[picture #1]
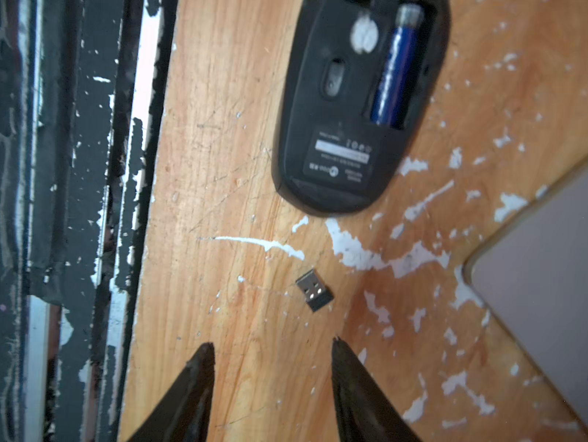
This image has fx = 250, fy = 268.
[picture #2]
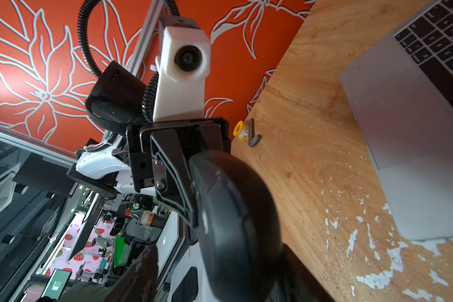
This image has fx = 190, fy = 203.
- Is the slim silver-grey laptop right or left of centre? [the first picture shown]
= right
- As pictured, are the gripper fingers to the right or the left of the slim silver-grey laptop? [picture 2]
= left
